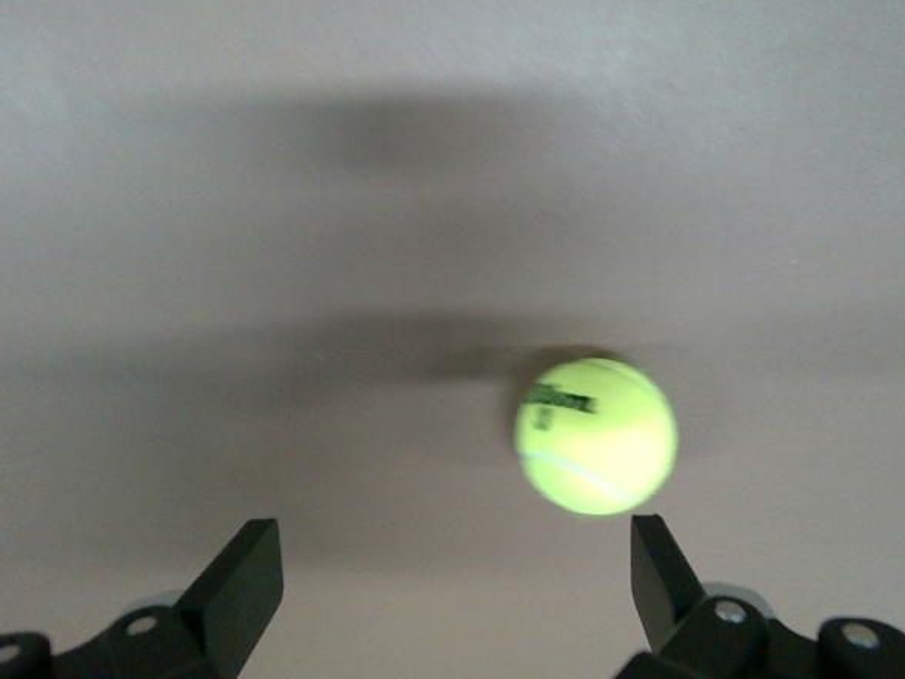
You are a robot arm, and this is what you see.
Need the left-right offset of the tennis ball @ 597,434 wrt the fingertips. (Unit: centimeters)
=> right: 5.3 cm
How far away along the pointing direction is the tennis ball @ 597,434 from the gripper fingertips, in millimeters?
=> 81 mm
